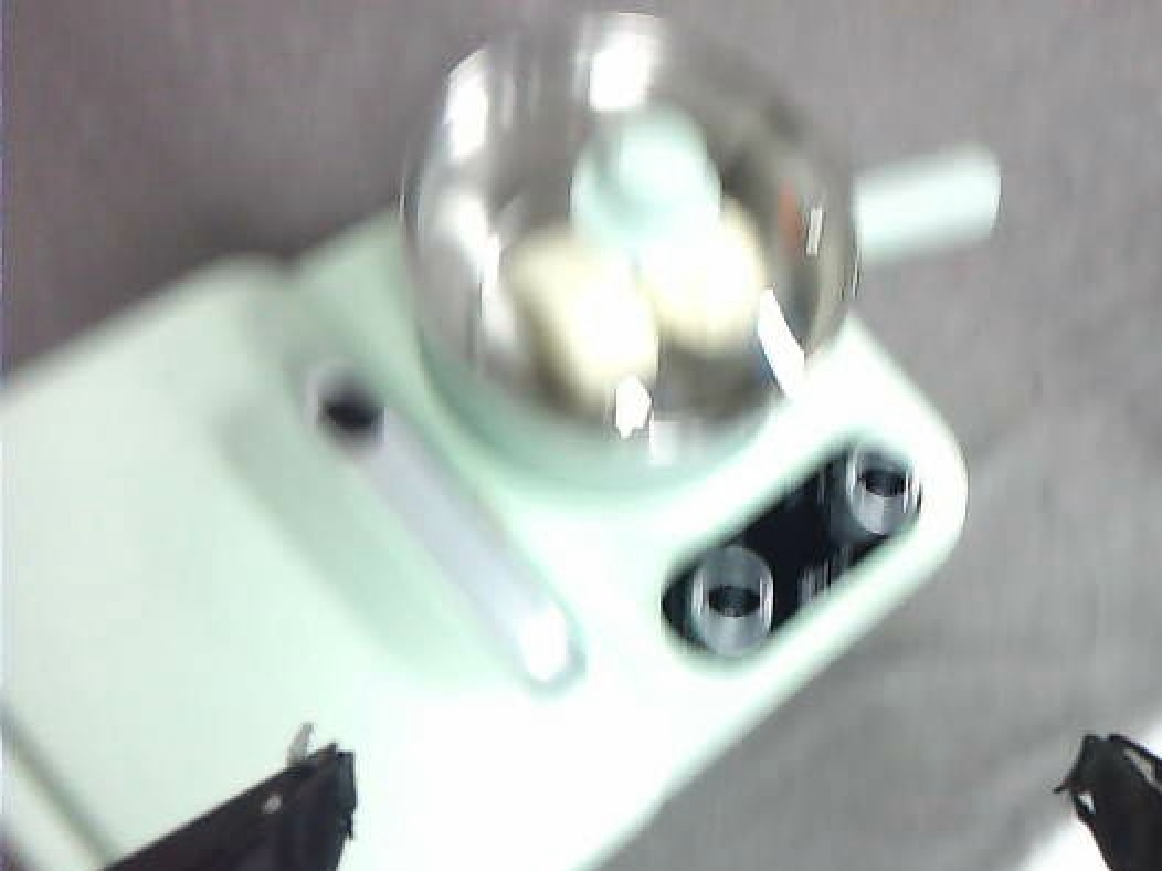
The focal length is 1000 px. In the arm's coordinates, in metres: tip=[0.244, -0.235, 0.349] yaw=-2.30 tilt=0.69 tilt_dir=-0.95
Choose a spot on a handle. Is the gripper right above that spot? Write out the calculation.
Handle: at (935, 200)
Where the gripper would land: (603, 826)
Gap right in the picture ≈ 0.123 m
Gap up in the picture ≈ 0.243 m
Picture right, in the arm's axes = (cos(yaw), sin(yaw)) = (cos(-2.30), sin(-2.30)) = (-0.666, -0.746)
Picture up, in the arm's axes = (-sin(yaw), cos(yaw)) = (0.746, -0.666)
Move = gap right × picture right + gap up × picture up = 0.123 × (-0.666, -0.746) + 0.243 × (0.746, -0.666) = (0.099, -0.254) m
Goal = tip + move = (0.244, -0.235) + (0.099, -0.254) = (0.343, -0.489) m
Distance to move = √(0.099² + (-0.254)²) = 0.273 m
Lined up (within 0.02 m)? 0.273 ≥ 0.02, so no
